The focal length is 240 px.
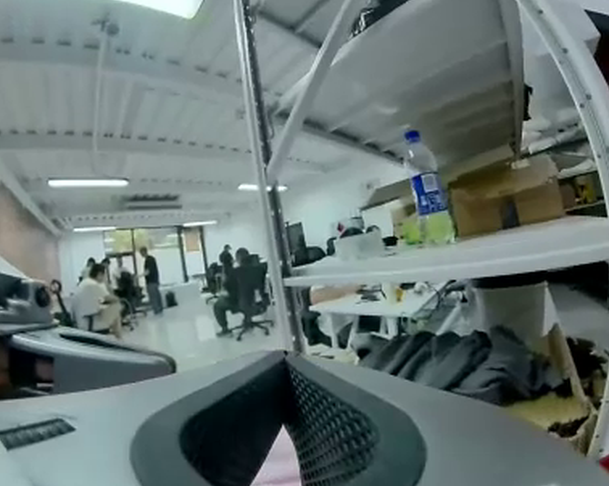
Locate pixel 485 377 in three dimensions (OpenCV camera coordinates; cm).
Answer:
(29.4, 22.1, 32.4)

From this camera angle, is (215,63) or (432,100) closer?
(432,100)

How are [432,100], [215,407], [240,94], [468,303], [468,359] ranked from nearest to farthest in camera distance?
[215,407] → [468,359] → [432,100] → [468,303] → [240,94]

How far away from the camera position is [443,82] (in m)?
0.561

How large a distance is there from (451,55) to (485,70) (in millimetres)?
162

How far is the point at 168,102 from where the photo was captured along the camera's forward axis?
2844 millimetres

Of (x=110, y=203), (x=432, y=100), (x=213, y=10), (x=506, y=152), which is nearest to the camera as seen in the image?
(x=506, y=152)

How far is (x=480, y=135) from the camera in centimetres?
101.2

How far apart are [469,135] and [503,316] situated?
0.854 metres

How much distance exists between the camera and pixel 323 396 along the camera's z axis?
0.272 ft

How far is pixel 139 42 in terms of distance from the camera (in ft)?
5.477

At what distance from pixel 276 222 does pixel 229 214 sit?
4.569 m

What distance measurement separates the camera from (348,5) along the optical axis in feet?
1.144

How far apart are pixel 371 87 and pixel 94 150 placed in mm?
4423

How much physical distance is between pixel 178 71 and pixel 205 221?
122.42 inches

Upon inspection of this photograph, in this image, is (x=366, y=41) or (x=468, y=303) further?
(x=468, y=303)

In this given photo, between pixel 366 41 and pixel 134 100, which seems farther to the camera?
pixel 134 100

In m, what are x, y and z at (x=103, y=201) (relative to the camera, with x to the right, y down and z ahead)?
(-4.531, -0.867, 4.430)

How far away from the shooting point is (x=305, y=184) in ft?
17.218

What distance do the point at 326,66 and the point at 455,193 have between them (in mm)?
412

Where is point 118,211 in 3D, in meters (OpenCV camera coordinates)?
(-4.088, -0.638, 4.465)

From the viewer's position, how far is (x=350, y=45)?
0.407m

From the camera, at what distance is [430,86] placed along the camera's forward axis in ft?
1.887
